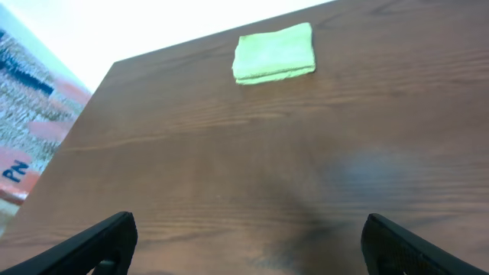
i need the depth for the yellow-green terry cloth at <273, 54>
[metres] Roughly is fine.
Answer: 0.48 metres.
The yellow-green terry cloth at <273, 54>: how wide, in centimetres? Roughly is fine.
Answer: 15 centimetres.
